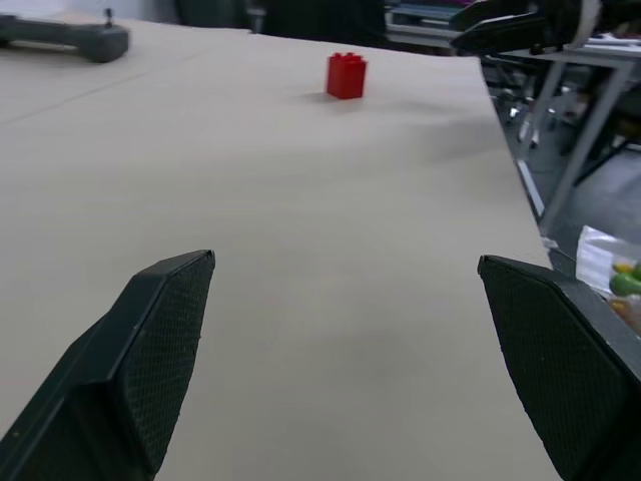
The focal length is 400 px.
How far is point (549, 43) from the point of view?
355mm

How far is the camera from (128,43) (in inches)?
20.21

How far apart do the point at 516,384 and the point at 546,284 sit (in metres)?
0.023

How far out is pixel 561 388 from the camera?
0.068 m

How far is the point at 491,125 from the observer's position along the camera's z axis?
39.0 centimetres

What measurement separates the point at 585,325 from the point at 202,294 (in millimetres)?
78

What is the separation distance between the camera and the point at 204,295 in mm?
97

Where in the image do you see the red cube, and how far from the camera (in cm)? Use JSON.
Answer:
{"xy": [347, 74], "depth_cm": 41.6}

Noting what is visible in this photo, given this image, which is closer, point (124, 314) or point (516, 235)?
point (124, 314)

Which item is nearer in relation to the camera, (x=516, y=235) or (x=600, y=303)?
(x=600, y=303)

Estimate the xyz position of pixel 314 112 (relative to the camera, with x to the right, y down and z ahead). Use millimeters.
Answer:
(-5, -126, 385)

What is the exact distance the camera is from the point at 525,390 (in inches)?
3.08

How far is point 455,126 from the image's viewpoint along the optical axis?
381 millimetres

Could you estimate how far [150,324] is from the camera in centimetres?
6.5

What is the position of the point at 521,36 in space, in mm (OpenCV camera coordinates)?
(183, -188, 356)

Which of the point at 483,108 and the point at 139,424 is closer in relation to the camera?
the point at 139,424

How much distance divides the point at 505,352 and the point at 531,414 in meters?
0.015
